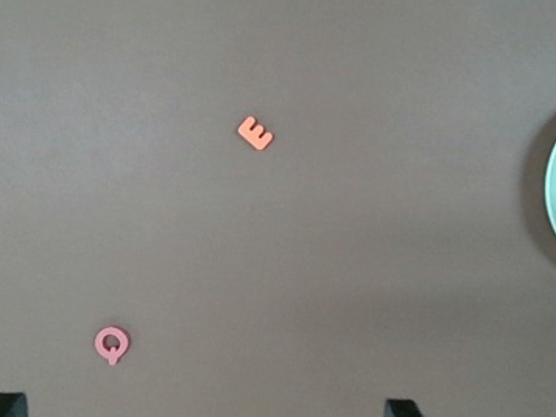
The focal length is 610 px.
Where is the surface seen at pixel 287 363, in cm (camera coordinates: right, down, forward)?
(0.9, 15.8, 62.1)

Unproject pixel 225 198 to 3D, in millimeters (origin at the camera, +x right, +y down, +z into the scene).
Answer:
(-54, -10, 608)

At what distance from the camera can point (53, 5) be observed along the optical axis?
58.7cm

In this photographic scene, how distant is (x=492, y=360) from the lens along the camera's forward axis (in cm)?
63.1

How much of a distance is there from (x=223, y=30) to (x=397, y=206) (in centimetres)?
24.8

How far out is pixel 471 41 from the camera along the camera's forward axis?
2.001 feet

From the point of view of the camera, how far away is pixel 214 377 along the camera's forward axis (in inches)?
24.33

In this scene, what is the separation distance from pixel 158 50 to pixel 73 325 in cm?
29.3

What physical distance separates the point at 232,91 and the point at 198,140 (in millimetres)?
60

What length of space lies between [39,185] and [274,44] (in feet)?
0.91

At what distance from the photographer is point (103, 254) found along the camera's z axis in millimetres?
605

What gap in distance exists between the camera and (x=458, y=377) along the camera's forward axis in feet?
2.07

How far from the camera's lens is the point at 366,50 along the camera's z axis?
23.84 inches

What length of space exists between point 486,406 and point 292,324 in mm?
218

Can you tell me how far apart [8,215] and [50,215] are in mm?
43

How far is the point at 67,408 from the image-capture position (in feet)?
2.01

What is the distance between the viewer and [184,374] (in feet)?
2.02

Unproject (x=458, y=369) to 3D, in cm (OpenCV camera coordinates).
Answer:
(18.4, 16.5, 62.9)
